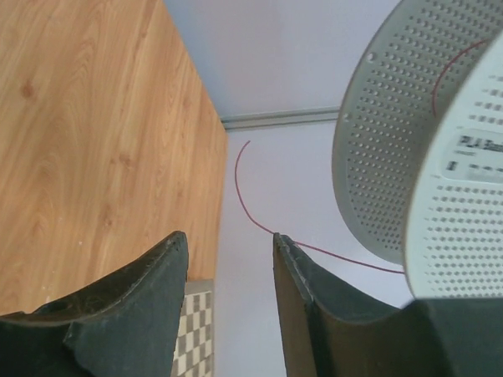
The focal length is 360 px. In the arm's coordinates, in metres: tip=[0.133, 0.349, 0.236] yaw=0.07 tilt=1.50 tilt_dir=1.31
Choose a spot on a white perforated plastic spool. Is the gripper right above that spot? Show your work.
White perforated plastic spool: pixel (502, 227)
Spot straight below the gripper: left of the image
Offset right in the image ≈ 0.031 m
Offset up in the image ≈ 0.007 m
Image right, in the arm's axes = (cos(yaw), sin(yaw)) = (cos(0.07), sin(0.07)) = (0.998, 0.070)
Image up, in the arm's axes = (-sin(yaw), cos(yaw)) = (-0.070, 0.998)
Move = offset right · image right + offset up · image up = 0.031 · (0.998, 0.070) + 0.007 · (-0.070, 0.998) = (0.030, 0.009) m
Target = tip + move = (0.133, 0.349) + (0.030, 0.009) = (0.163, 0.358) m
Distance to move = √(0.030² + 0.009²) = 0.031 m
Lined up (within 0.02 m)? 0.031 ≥ 0.02, so no
